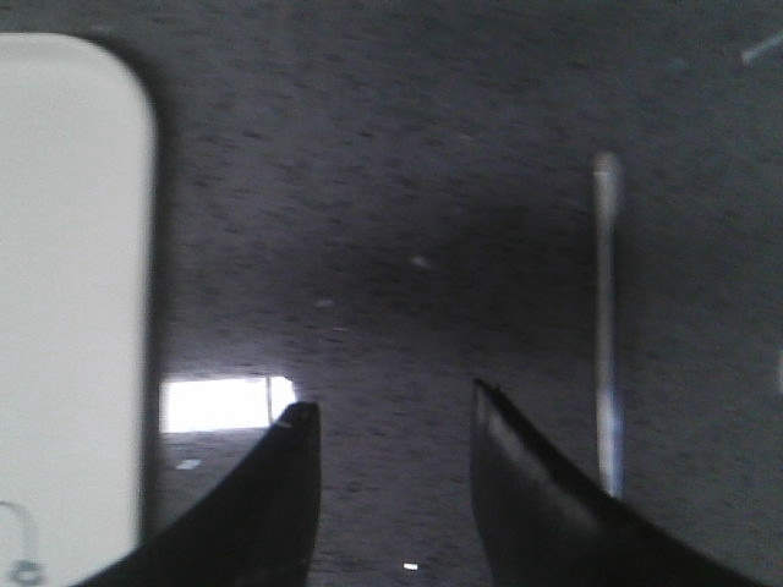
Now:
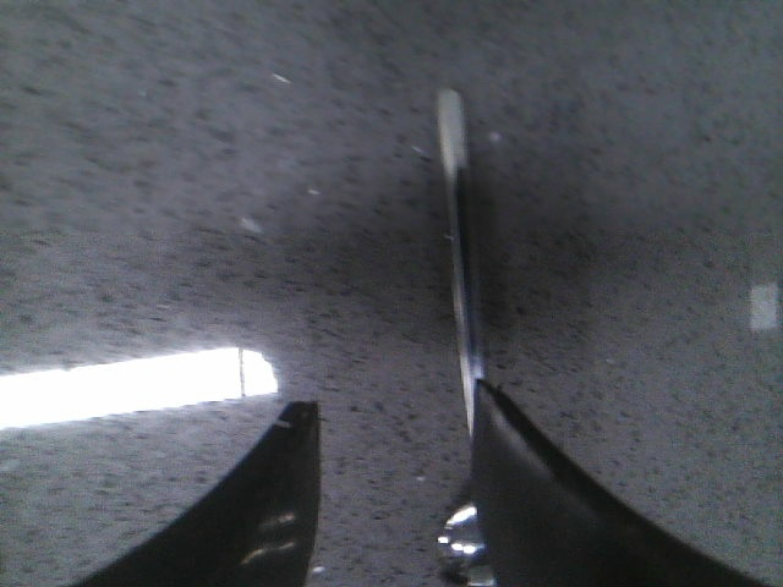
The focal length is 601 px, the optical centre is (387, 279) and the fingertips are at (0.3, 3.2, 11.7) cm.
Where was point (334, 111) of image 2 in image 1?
[505, 166]
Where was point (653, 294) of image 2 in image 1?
out of view
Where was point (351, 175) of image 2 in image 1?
[514, 222]
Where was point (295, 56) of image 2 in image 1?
[478, 117]
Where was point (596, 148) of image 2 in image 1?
[731, 211]
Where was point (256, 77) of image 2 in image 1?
[438, 133]
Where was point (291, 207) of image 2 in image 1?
[458, 248]
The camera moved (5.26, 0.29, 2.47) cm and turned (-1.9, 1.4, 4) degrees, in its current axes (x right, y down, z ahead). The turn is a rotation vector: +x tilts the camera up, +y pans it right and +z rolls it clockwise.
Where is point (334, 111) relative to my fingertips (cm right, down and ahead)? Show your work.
Same point in image 1: (505, 166)
Lens distortion: small
Corrected for the turn = (505, 166) rotated by (1.9, -1.4, -4) degrees = (482, 138)
Parallax in x = 482 - 334 = 148 px
Pixels from centre = 482 - 387 = 95 px
Depth = (focal length * move right - pixels from centre * move ahead) / parallax = (601 * 5.26 - 95 * 2.47) / 148 = (3161.26 - 234.65) / 148 = 2926.61 / 148 = 19.8 cm
Right of the camera = (x - centre x) * depth / focal length = (334 - 387) * 19.8 / 601 = -1.7 cm
Down from the camera = (y - centre y) * depth / focal length = (111 - 279) * 19.8 / 601 = -5.5 cm
Offset = (right, down, depth) - fingertips = (-1.7, -5.5, 19.8) - (0.3, 3.2, 11.7) = (-2.0, -8.7, 8.1) cm
Between the fingers? no
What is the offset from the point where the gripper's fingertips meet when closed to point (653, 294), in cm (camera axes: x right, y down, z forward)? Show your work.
Same point in image 1: out of view, so can't triangulate
Estimated depth: about 22.3 cm
Right of the camera = (x - centre x) * depth / focal length = (653 - 387) * 22.3 / 601 = 9.9 cm
Down from the camera = (y - centre y) * depth / focal length = (294 - 279) * 22.3 / 601 = 0.6 cm
Offset = (right, down, depth) - fingertips = (9.9, 0.6, 22.3) - (0.3, 3.2, 11.7) = (9.6, -2.6, 10.6) cm
Between the fingers? no
